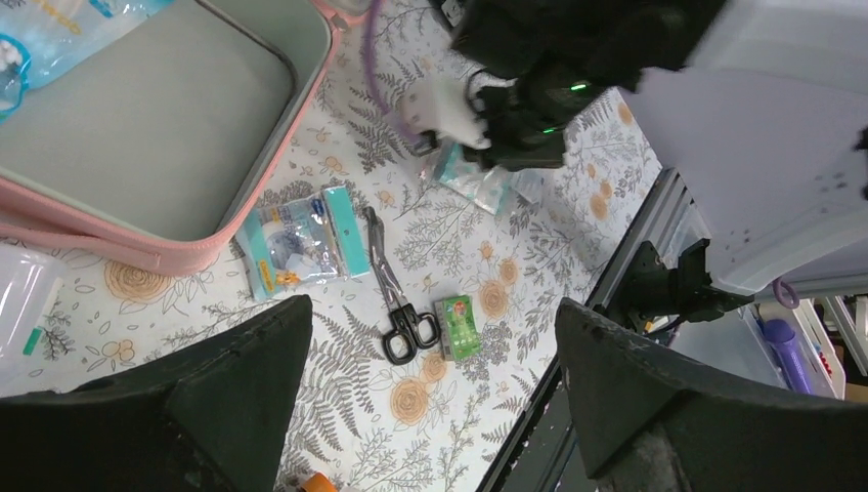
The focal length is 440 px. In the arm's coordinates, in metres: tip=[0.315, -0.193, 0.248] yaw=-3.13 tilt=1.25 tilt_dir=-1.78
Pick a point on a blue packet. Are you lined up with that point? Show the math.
Blue packet: at (299, 236)
Going straight down, the gripper lands at: (258, 353)
Gap right in the image: about 0.015 m
Gap up in the image: about 0.091 m
Image right, in the arm's axes = (cos(yaw), sin(yaw)) = (cos(-3.13), sin(-3.13)) = (-1.000, -0.012)
Image up, in the arm's axes = (-sin(yaw), cos(yaw)) = (0.012, -1.000)
Move = gap right * image right + gap up * image up = 0.015 * (-1.000, -0.012) + 0.091 * (0.012, -1.000) = (-0.014, -0.091) m
Goal = tip + move = (0.315, -0.193) + (-0.014, -0.091) = (0.301, -0.284) m
Distance to move = sqrt((-0.014)^2 + (-0.091)^2) = 0.092 m
Lined up (within 0.02 m)? 0.092 >= 0.02, so no
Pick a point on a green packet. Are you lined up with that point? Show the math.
Green packet: at (460, 338)
Going straight down, the gripper lands at: (258, 353)
Gap right in the image: about 0.180 m
Gap up in the image: about 0.022 m
Image right, in the arm's axes = (cos(yaw), sin(yaw)) = (cos(-3.13), sin(-3.13)) = (-1.000, -0.012)
Image up, in the arm's axes = (-sin(yaw), cos(yaw)) = (0.012, -1.000)
Move = gap right * image right + gap up * image up = 0.180 * (-1.000, -0.012) + 0.022 * (0.012, -1.000) = (-0.180, -0.024) m
Goal = tip + move = (0.315, -0.193) + (-0.180, -0.024) = (0.135, -0.217) m
Distance to move = sqrt((-0.180)^2 + (-0.024)^2) = 0.182 m
Lined up (within 0.02 m)? 0.182 >= 0.02, so no
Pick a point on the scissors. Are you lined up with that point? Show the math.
Scissors: at (405, 318)
Going straight down, the gripper lands at: (258, 353)
Gap right in the image: about 0.126 m
Gap up in the image: about 0.038 m
Image right, in the arm's axes = (cos(yaw), sin(yaw)) = (cos(-3.13), sin(-3.13)) = (-1.000, -0.012)
Image up, in the arm's axes = (-sin(yaw), cos(yaw)) = (0.012, -1.000)
Move = gap right * image right + gap up * image up = 0.126 * (-1.000, -0.012) + 0.038 * (0.012, -1.000) = (-0.126, -0.040) m
Goal = tip + move = (0.315, -0.193) + (-0.126, -0.040) = (0.189, -0.233) m
Distance to move = sqrt((-0.126)^2 + (-0.040)^2) = 0.132 m
Lined up (within 0.02 m)? 0.132 >= 0.02, so no
